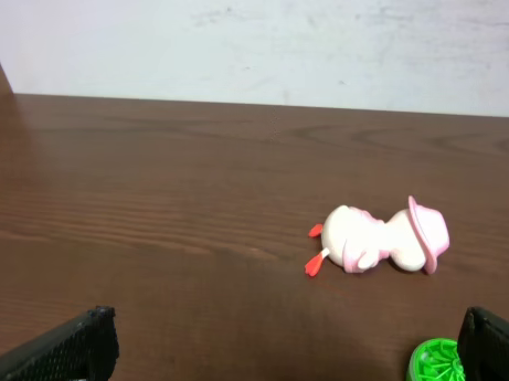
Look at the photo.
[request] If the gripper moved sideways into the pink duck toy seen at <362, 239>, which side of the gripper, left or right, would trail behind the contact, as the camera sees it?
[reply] left
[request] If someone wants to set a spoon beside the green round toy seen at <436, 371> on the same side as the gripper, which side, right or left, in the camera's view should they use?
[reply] left
